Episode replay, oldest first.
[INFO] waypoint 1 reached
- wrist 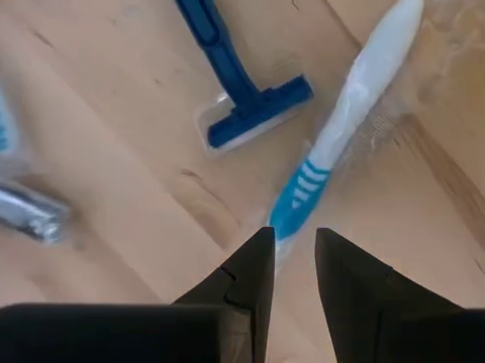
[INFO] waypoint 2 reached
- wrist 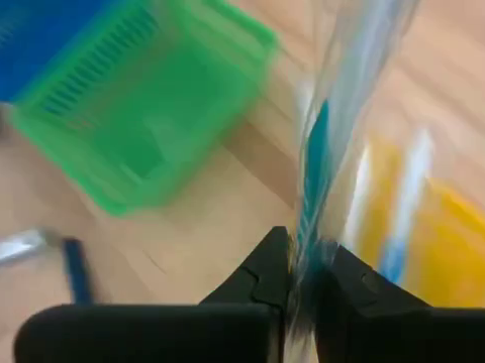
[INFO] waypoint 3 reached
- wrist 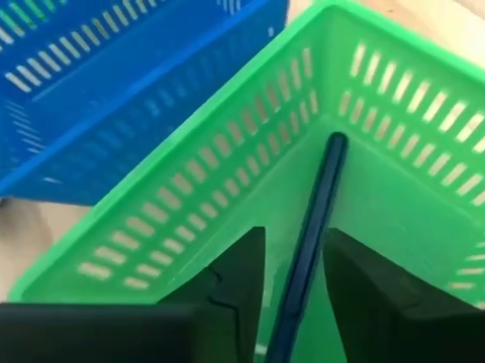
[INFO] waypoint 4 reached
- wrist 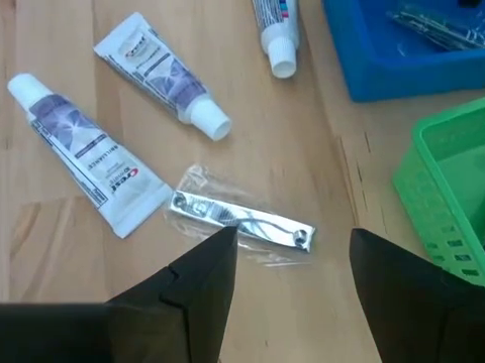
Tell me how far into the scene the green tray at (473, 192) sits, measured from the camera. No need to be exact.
About 187 mm
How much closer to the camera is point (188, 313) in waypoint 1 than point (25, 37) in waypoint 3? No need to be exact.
150 mm
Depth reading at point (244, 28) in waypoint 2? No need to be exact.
About 225 mm
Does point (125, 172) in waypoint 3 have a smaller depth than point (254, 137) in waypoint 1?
Nope
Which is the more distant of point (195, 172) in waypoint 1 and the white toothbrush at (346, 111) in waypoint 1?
Point (195, 172) in waypoint 1
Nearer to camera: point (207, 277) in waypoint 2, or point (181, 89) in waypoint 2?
Point (207, 277) in waypoint 2
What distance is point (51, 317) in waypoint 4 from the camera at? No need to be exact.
About 35 mm
